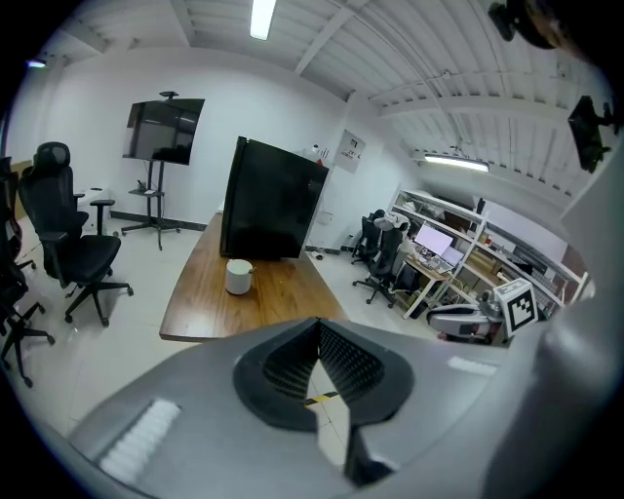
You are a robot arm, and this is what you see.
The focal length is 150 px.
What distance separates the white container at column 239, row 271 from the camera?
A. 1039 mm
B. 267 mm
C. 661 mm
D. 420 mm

D

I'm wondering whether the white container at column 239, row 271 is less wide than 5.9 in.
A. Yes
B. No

A

